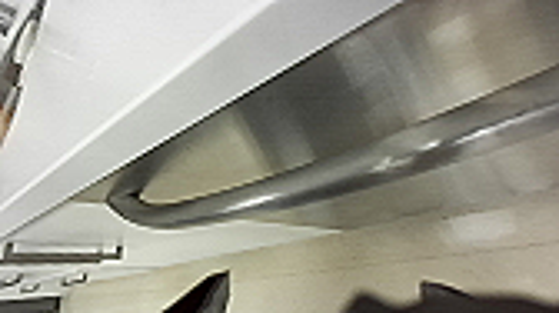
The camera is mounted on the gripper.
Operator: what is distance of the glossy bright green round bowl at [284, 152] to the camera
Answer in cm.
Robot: This image doesn't seem to have a glossy bright green round bowl in it.
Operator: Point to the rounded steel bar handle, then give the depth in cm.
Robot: [334, 178], 18.3cm
